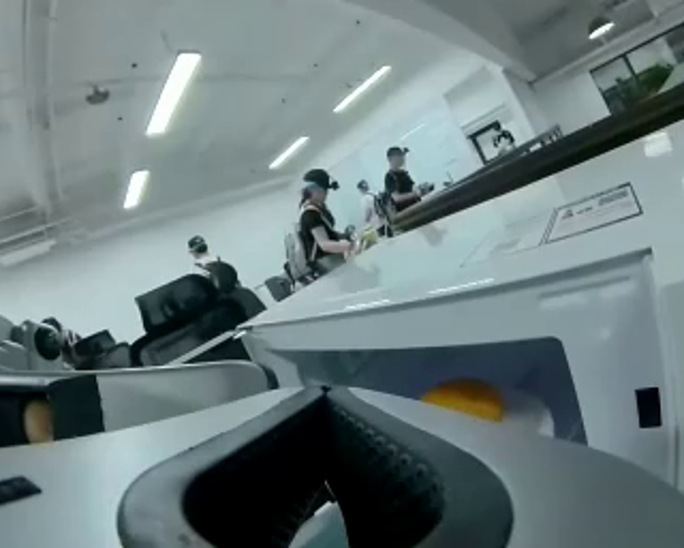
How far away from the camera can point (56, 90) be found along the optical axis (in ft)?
6.911

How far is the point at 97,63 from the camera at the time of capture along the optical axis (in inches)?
85.48

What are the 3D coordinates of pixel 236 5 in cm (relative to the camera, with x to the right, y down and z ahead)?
(-100.8, -251.4, 233.4)

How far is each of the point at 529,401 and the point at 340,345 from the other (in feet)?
0.736

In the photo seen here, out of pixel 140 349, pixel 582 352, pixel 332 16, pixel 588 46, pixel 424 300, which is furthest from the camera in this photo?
pixel 588 46

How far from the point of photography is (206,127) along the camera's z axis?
3.910 metres

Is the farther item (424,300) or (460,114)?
(460,114)

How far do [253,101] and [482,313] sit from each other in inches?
178.63

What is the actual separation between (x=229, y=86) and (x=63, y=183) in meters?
2.734

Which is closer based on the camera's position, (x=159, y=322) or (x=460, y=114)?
(x=159, y=322)

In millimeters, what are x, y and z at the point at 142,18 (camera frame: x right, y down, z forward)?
(-1750, -2160, 1978)

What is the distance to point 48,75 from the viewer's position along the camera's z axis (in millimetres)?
1853

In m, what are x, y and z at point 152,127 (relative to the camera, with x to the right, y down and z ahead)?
(-1.883, -1.404, 2.689)

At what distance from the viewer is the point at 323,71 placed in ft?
12.530

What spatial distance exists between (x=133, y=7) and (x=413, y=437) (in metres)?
3.320

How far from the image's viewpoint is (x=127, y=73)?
2511 mm

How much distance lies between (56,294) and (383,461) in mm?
5370

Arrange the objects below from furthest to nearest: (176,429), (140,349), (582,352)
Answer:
1. (140,349)
2. (582,352)
3. (176,429)

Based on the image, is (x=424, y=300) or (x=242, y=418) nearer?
(x=242, y=418)

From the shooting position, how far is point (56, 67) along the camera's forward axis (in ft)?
6.251

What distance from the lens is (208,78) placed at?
10.161 ft

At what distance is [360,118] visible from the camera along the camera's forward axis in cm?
480.9

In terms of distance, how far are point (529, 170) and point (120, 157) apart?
4841mm
